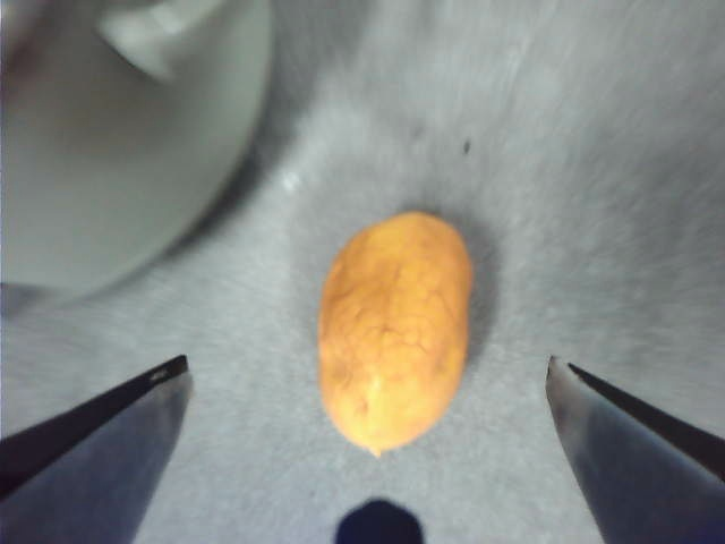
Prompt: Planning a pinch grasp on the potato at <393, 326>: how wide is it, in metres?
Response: About 0.056 metres

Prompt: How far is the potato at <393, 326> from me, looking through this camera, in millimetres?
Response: About 178 millimetres

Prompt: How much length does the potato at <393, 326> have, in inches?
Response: About 3.5 inches

